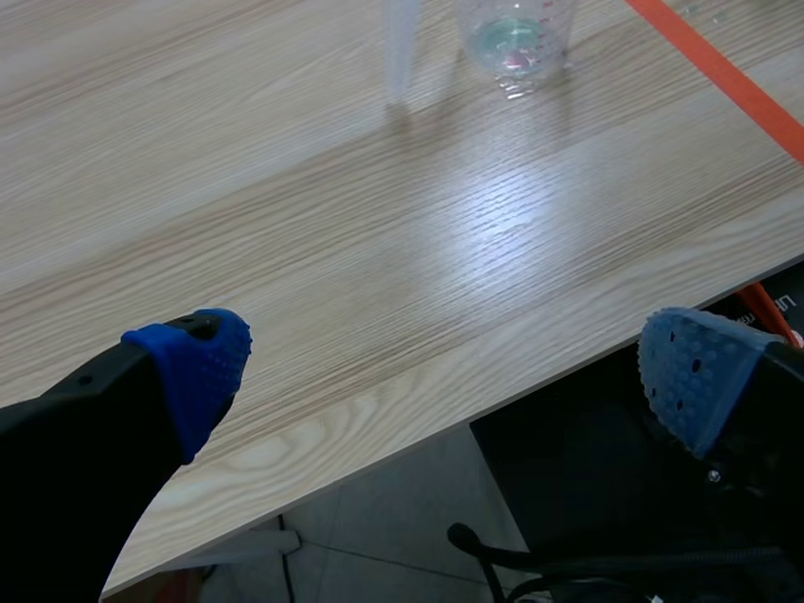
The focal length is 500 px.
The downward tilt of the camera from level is 65°.
